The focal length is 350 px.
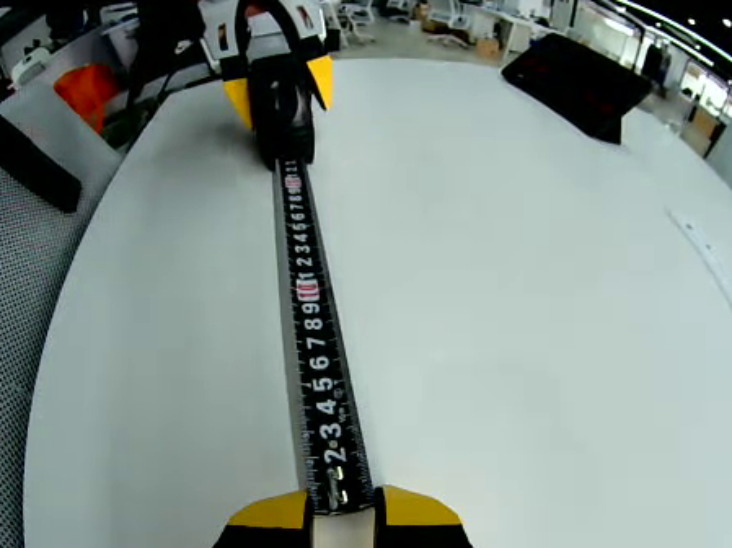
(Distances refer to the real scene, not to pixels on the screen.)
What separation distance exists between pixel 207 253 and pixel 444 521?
186 mm

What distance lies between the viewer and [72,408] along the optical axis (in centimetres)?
12.2

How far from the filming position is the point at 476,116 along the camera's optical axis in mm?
344

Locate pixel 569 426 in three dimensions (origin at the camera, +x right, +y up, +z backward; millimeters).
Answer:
(94, -65, -126)

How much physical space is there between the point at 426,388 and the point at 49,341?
0.230 meters

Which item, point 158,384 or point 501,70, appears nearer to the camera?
point 158,384

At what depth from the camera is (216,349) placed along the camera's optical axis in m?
0.150

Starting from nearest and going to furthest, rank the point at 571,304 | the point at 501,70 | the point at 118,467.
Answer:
the point at 118,467 < the point at 571,304 < the point at 501,70

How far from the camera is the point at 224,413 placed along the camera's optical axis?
5.06 inches

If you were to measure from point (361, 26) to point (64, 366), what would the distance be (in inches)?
194.44

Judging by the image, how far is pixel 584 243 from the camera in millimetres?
207

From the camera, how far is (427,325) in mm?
161

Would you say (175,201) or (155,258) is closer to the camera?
(155,258)

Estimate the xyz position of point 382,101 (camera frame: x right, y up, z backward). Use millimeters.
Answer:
(21, 199, -362)

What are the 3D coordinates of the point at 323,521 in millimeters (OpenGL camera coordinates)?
(-15, -90, -103)

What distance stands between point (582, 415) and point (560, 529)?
0.179ft

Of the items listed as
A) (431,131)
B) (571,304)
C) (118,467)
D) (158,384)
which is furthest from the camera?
(431,131)

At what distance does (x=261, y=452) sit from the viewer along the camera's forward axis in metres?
0.118

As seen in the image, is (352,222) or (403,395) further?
(352,222)

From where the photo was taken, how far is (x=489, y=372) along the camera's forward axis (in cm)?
14.5

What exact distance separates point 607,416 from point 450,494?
0.292 ft

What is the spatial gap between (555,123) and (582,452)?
0.393m

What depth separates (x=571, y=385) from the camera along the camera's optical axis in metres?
0.139
